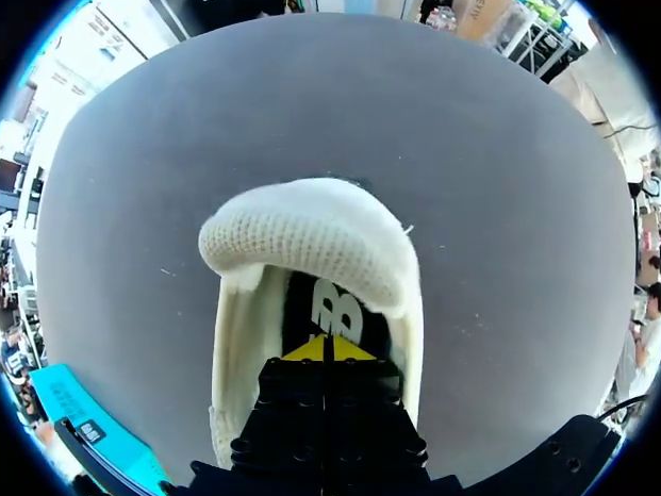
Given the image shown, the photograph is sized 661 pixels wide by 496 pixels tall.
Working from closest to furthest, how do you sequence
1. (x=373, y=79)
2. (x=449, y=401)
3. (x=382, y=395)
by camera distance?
(x=382, y=395), (x=449, y=401), (x=373, y=79)

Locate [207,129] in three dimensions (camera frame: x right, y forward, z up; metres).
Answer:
(-0.114, 0.165, 0.110)

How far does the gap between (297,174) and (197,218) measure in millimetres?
89

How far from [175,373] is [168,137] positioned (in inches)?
9.22

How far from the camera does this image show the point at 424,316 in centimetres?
14.7

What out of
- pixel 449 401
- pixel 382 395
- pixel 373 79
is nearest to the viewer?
pixel 382 395

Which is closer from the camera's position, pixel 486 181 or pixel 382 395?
pixel 382 395

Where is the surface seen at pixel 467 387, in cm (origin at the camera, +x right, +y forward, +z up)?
(12.0, 14.1, -12.1)

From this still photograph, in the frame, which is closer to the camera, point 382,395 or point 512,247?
point 382,395

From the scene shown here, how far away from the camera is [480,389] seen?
140mm

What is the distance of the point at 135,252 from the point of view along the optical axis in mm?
160

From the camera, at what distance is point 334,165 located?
157 mm

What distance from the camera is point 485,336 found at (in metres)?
0.14

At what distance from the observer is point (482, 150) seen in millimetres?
153

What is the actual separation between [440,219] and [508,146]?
0.402 ft

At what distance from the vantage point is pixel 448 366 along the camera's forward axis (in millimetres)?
143

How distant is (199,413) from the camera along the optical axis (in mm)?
148

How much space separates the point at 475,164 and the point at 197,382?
1.014 ft

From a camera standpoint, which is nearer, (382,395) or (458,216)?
(382,395)

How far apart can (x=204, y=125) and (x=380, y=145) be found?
0.528 feet

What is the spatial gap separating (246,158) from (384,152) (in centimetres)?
10.8

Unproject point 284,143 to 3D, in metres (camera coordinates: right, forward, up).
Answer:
(-0.035, 0.160, 0.082)

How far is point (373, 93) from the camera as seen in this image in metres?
0.16
